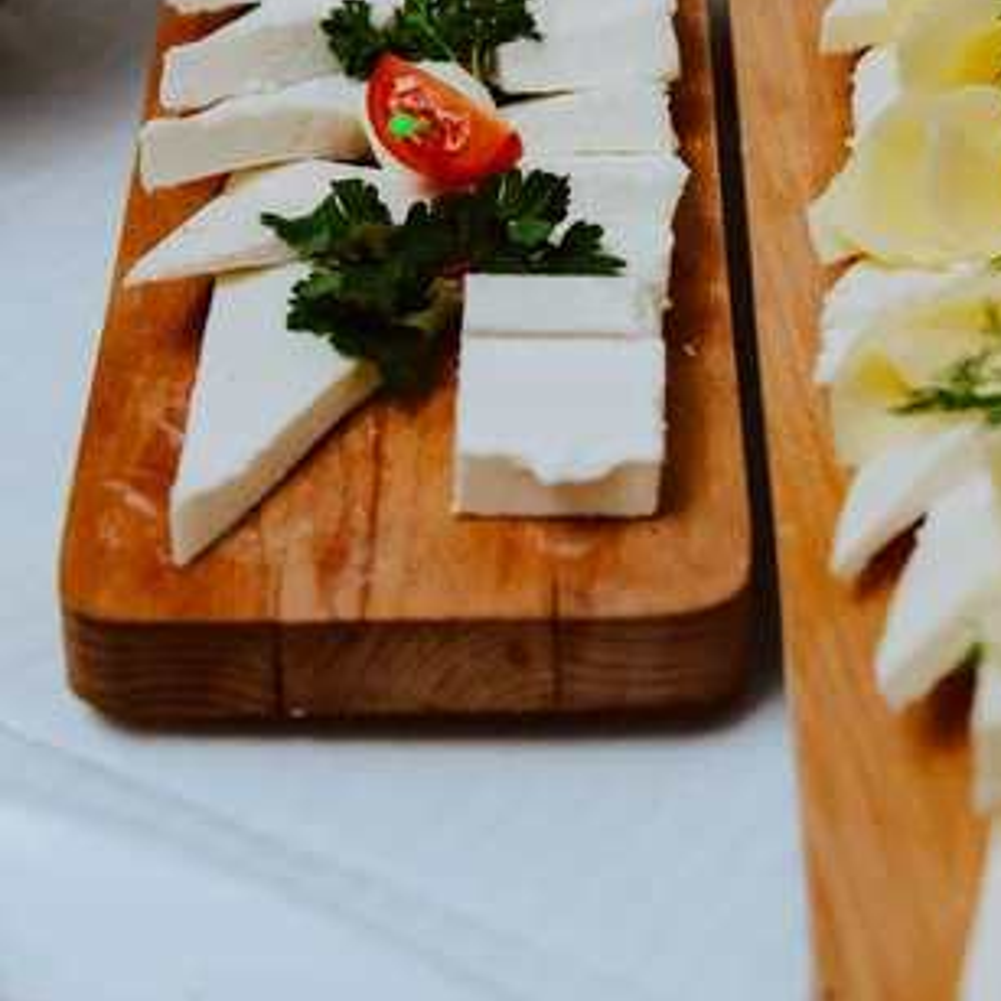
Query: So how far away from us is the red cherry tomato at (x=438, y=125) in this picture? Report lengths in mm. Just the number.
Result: 882
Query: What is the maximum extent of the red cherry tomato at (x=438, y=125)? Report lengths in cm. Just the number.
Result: 3.8
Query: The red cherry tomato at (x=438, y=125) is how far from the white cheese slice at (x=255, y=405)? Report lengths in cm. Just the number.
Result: 9.6
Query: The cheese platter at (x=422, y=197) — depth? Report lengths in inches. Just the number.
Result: 34.5
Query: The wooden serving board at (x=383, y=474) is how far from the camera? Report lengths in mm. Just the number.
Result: 824
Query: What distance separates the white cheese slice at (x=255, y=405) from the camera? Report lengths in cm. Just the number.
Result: 82.0
